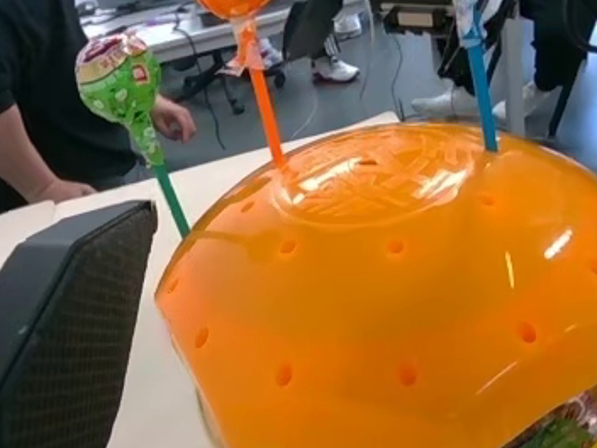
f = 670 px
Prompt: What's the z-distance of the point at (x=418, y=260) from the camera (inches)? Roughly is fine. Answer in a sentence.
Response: The point at (x=418, y=260) appears at a camera distance of 6 inches.

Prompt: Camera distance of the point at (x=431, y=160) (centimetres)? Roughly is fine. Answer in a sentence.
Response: The distance from the camera to the point at (x=431, y=160) is 20 centimetres.

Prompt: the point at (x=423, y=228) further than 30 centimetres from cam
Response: No

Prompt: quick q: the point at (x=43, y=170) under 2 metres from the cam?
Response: Yes

